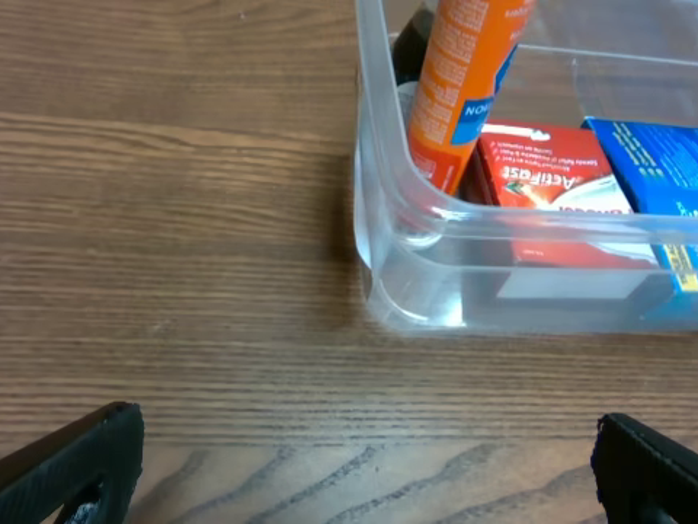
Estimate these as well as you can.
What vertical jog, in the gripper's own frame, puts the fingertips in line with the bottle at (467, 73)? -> The gripper should go 0.060 meters up.
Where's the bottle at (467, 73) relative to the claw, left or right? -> Right, that's it.
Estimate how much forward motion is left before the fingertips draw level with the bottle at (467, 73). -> The bottle at (467, 73): 0.099 meters.
